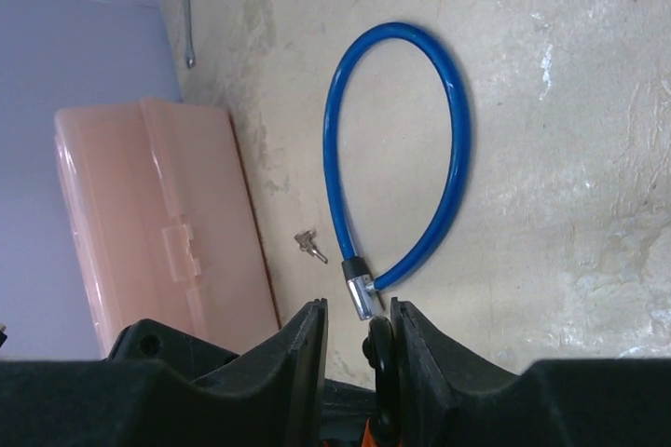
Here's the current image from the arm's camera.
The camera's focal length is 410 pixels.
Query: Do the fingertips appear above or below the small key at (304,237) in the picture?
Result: The fingertips appear below the small key at (304,237) in the picture.
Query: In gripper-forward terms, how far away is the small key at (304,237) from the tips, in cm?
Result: 24.3 centimeters along the approach axis.
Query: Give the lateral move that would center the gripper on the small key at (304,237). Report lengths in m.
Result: It comes to 0.070 meters to the left.
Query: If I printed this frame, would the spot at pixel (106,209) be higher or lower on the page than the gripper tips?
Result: The spot at pixel (106,209) is higher in the frame.
